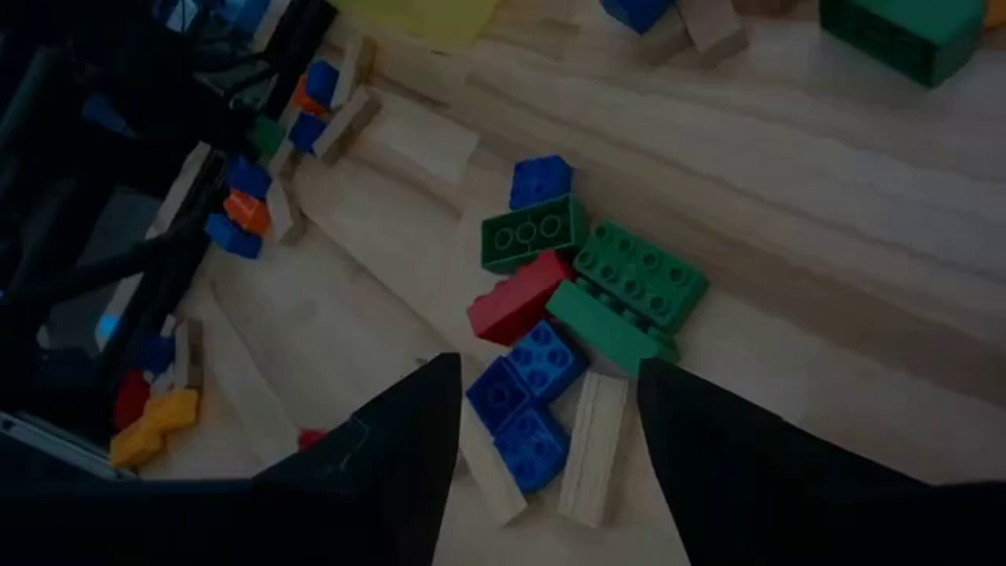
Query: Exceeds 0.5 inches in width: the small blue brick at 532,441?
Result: yes
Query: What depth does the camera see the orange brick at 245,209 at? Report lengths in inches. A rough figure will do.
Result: roughly 20 inches
